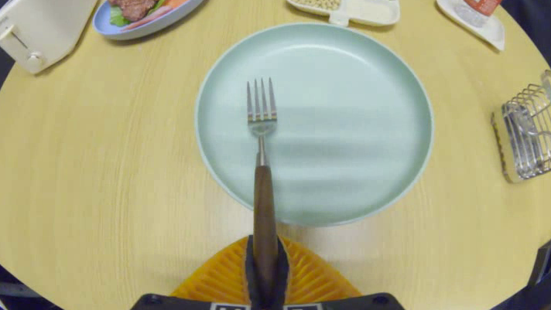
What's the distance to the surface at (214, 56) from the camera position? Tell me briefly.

Roughly 260 mm.

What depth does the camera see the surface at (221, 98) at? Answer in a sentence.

That's 224 mm.

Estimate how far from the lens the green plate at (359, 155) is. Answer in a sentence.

I'd say 211 mm.

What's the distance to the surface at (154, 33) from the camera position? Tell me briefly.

Estimated at 280 mm.

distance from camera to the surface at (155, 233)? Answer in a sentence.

It's 202 mm away.

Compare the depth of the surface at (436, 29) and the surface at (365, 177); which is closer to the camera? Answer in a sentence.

It looks like the surface at (365, 177) is nearer.

